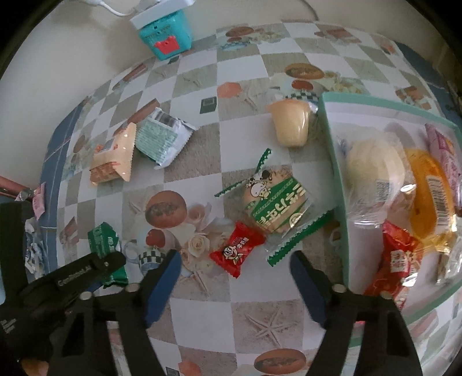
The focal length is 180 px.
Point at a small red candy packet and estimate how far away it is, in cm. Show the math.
Location: (244, 238)
Opposite edges: (222, 267), (252, 228)
Size in pixels = sqrt((252 - 222)^2 + (267 - 228)^2) = 49 px
Physical size: about 4.0 cm
Distance = focal length * physical size / size in pixels = 180 * 4.0 / 49 = 14.7 cm
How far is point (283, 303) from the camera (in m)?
0.136
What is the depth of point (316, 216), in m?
0.143
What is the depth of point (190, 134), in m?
0.175
